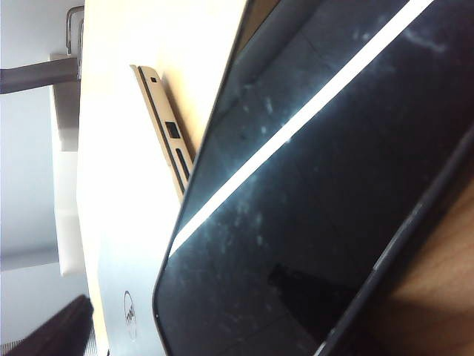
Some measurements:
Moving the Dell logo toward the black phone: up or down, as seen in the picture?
up
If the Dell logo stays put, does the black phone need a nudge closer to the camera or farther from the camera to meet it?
farther
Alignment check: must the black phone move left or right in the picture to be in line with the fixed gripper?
left
